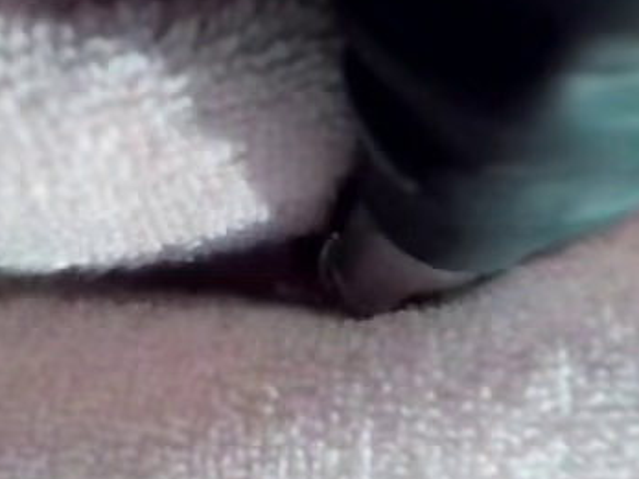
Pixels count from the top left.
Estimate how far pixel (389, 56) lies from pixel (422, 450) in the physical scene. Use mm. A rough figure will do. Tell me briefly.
Roughly 50 millimeters.

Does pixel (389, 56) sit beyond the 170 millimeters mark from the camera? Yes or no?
No

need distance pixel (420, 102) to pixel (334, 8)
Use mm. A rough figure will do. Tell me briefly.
Somewhere around 18 millimeters.

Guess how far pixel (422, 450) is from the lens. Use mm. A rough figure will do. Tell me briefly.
Approximately 74 millimeters.

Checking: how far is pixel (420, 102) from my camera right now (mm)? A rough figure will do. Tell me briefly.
About 70 millimeters.

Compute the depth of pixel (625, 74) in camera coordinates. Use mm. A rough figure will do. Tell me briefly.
Roughly 58 millimeters.

